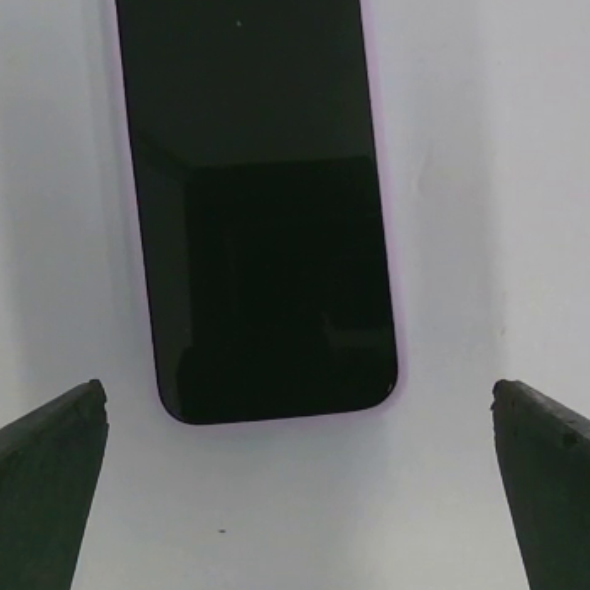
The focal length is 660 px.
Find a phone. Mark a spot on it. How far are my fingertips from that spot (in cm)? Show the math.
Where the fingertips would meet: pixel (297, 398), depth ≈ 14.9 cm
Phone: pixel (238, 2), depth ≈ 18.6 cm
Forward = object depth - fingertip depth = 18.6 - 14.9 = 3.7 cm
Right of the fingertips ≈ -1.7 cm
Down from the fingertips ≈ -10.8 cm
Straight-line distance = √(forward² + right² + down²) = √(3.7² + (-1.7)² + (-10.8)²) = 11.5 cm
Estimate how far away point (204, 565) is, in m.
0.201
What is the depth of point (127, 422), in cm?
19.9
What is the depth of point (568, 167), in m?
0.190
